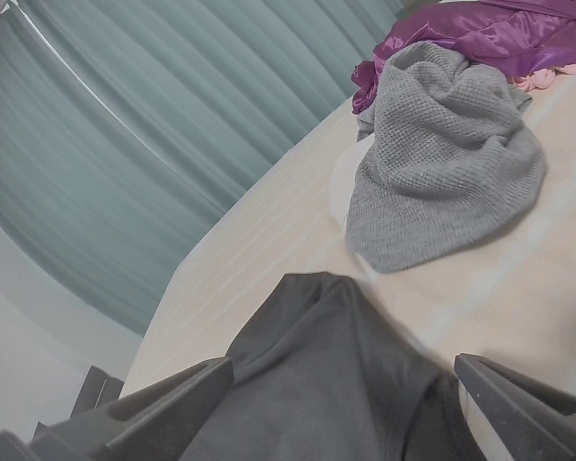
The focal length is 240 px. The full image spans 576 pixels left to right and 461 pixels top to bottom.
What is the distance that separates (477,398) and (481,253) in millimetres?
99

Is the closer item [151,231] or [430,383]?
[430,383]

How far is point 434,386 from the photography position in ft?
0.30

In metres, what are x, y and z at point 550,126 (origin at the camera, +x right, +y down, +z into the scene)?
(0.219, -0.096, 0.125)

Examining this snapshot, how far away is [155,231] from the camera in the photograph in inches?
63.61

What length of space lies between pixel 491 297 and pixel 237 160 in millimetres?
1427

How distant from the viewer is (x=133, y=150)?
53.50 inches

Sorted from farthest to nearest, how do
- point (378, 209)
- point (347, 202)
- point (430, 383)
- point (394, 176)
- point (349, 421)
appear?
point (347, 202) > point (378, 209) > point (394, 176) > point (349, 421) > point (430, 383)

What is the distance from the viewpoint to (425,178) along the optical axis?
0.14 m

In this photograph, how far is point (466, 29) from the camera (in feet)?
0.55

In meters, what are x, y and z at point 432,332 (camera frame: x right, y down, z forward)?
(0.084, 0.061, 0.121)

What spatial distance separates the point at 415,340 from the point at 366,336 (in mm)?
31

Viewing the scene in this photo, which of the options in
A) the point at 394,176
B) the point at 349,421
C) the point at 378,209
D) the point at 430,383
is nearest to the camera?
the point at 430,383

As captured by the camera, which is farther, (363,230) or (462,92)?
(363,230)

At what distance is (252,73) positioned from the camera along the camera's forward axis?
1.19m

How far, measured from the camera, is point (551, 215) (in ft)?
0.31

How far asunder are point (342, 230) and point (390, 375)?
0.576 feet

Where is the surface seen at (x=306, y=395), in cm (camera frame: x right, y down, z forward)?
(0.9, 11.5, 15.0)

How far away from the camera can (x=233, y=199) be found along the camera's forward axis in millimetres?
1501

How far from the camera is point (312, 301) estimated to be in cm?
21.4

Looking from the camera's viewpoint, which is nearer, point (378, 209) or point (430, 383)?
point (430, 383)

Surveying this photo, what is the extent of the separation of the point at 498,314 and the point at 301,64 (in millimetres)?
1421

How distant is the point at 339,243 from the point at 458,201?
13.9 centimetres
